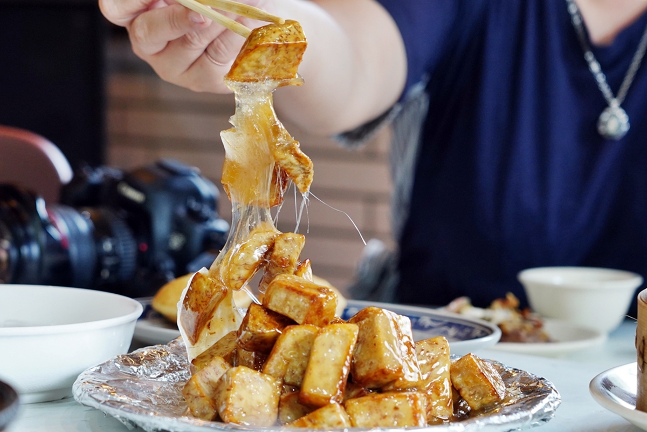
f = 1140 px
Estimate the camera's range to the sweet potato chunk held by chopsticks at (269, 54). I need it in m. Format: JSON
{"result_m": 0.579}
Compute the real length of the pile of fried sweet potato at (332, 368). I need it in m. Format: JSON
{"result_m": 0.147}
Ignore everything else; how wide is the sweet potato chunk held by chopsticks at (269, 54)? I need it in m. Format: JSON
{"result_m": 0.031}
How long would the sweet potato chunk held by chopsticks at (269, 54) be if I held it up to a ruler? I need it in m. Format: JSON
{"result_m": 0.045}
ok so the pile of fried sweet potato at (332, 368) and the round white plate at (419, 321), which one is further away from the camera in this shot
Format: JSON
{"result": "round white plate"}
